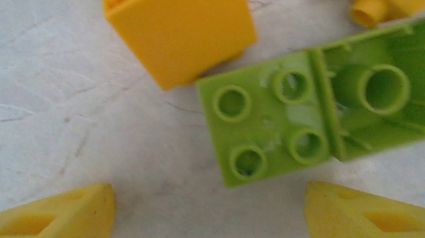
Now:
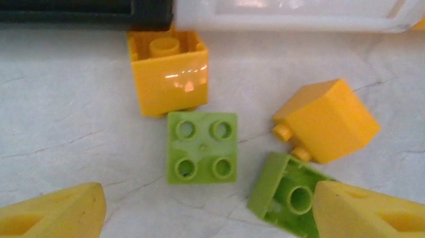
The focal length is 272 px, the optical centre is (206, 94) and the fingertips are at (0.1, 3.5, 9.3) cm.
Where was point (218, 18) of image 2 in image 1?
out of view
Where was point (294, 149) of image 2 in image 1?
[357, 3]
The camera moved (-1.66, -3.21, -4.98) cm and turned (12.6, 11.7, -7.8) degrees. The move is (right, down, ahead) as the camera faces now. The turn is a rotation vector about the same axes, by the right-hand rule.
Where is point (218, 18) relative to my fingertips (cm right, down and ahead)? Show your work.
In image 1: out of view, so can't triangulate
Estimated depth ≈ 11.0 cm
Right of the camera = (x − centre x) × depth ÷ focal length = (218 − 206) × 11.0 ÷ 272 = 0.5 cm
Down from the camera = (y − centre y) × depth ÷ focal length = (18 − 94) × 11.0 ÷ 272 = -3.1 cm
From the fingertips = (right, down, depth) − fingertips = (0.5, -3.1, 11.0) − (0.1, 3.5, 9.3) = (0.4, -6.6, 1.7) cm
If I closed now, would that point be between the fingertips? no
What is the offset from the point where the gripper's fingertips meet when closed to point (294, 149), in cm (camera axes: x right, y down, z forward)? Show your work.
In image 1: (357, 3)
Lens distortion: small
Without the rotation = (357, 3) rotated by (-12.6, -11.7, 7.8) degrees = (292, 86)
Parallax in y = 86 − 149 = -63 px
Pixels from centre = 86 − 94 = -8 px
Depth = (focal length × move down − pixels from centre × move ahead) ÷ parallax = (272 × (-3.21) − (-8) × (-4.98)) ÷ (-63) = (-873.12 − 39.84) ÷ (-63) = -912.96 ÷ (-63) = 14.5 cm
Right of the camera = (x − centre x) × depth ÷ focal length = (294 − 206) × 14.5 ÷ 272 = 4.7 cm
Down from the camera = (y − centre y) × depth ÷ focal length = (149 − 94) × 14.5 ÷ 272 = 2.9 cm
From the fingertips = (right, down, depth) − fingertips = (4.7, 2.9, 14.5) − (0.1, 3.5, 9.3) = (4.6, -0.6, 5.2) cm
If I closed now, would that point be between the fingertips? no
